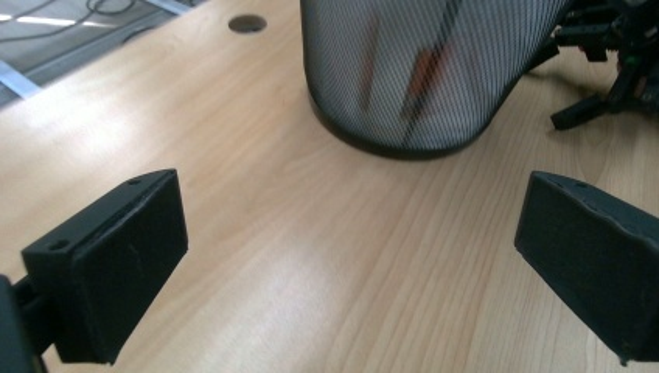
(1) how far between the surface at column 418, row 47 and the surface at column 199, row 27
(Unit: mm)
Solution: 317
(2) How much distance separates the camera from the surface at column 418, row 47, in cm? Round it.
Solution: 23
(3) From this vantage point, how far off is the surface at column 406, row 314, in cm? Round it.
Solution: 22
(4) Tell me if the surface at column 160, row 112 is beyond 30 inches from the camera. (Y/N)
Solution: N
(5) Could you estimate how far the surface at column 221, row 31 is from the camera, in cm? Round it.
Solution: 42
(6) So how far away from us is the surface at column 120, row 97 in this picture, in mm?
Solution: 339
